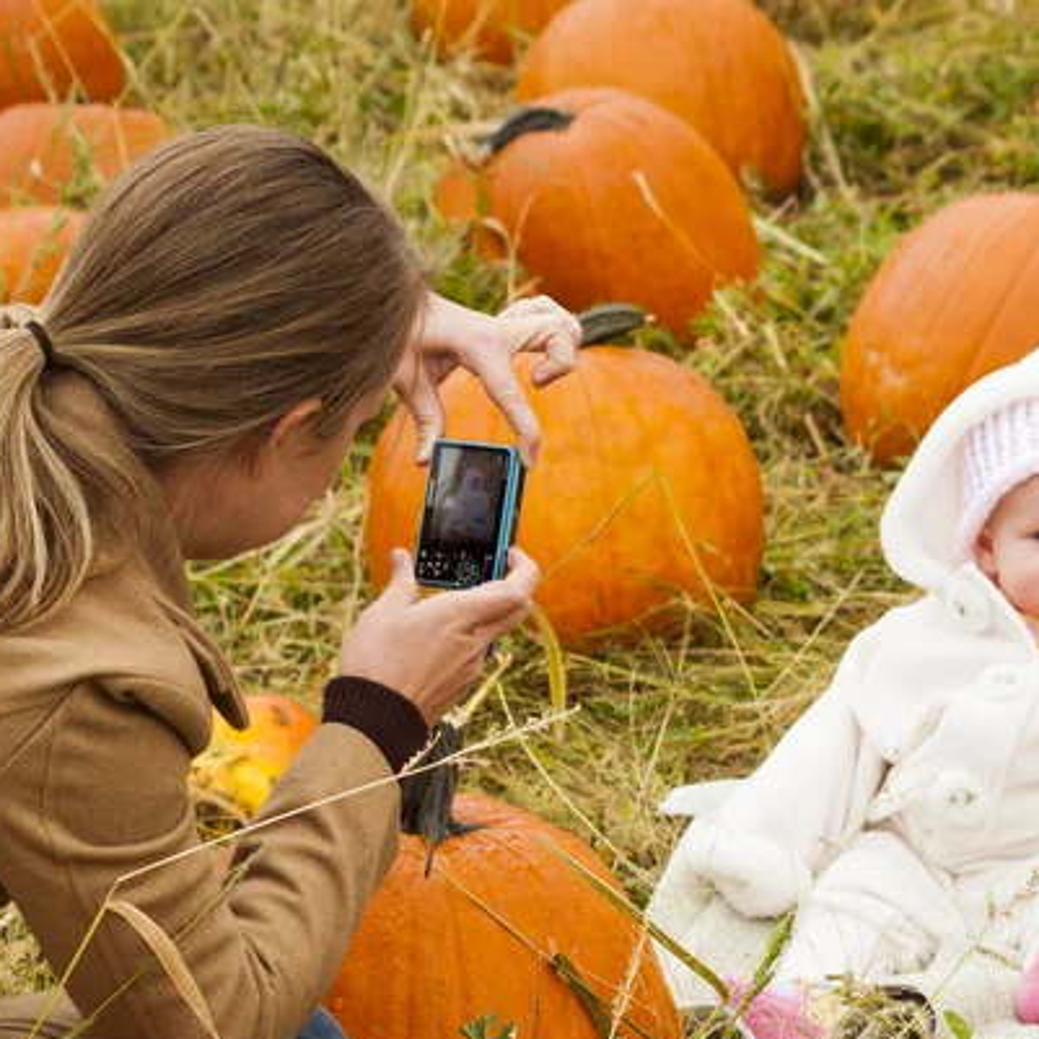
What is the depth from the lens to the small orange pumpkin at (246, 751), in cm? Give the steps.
Opposite edges: (282, 695), (210, 803)
Physical span across the line of sight ≈ 22.8 cm
Apparent span = √((282 - 210)² + (803 - 695)²) = 130 px
Focal length ≈ 2230 px
Distance from the camera = focal length · physical span / apparent span = 2230 · 22.8 / 130 = 391.1 cm
